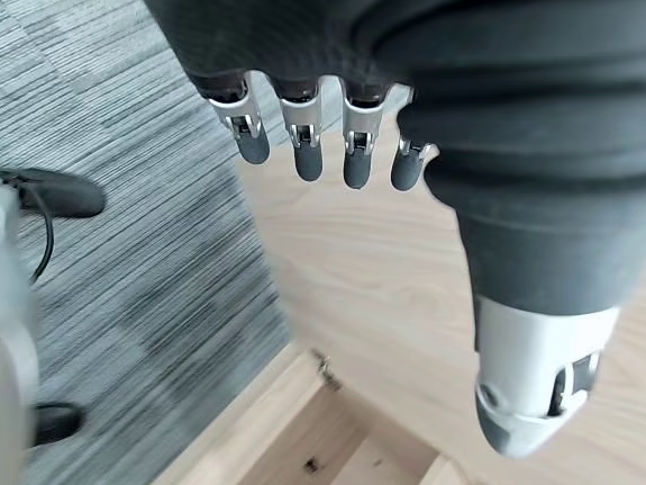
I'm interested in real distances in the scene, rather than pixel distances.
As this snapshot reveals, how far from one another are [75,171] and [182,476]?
1.821 feet

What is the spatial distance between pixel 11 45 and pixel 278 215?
0.432m

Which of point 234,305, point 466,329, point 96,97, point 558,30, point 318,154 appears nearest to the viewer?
point 558,30

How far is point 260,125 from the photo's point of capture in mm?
163

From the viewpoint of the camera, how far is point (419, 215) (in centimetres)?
31.1

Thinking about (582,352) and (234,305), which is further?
(234,305)

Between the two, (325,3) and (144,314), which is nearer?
(325,3)

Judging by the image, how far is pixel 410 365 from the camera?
408mm

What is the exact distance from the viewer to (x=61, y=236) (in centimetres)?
56.3

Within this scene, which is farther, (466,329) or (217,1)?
(466,329)

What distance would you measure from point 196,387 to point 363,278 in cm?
46.9

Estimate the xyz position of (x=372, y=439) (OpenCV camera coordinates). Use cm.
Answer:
(11.5, 45.7, 78.7)

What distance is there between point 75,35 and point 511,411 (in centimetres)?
72.1

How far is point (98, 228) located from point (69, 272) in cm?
8.1

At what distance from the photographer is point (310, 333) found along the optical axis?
62.7 cm

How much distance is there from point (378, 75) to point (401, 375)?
427mm

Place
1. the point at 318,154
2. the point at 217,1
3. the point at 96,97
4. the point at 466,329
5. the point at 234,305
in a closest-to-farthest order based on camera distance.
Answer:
1. the point at 217,1
2. the point at 318,154
3. the point at 466,329
4. the point at 96,97
5. the point at 234,305

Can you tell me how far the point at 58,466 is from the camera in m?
0.573

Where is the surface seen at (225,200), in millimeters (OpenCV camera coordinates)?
(-189, -80, 695)

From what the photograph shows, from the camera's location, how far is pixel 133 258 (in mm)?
618

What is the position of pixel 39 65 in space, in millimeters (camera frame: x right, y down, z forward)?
(-407, -253, 538)

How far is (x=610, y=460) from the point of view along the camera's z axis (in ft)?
0.800

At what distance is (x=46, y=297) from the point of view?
1.827 ft
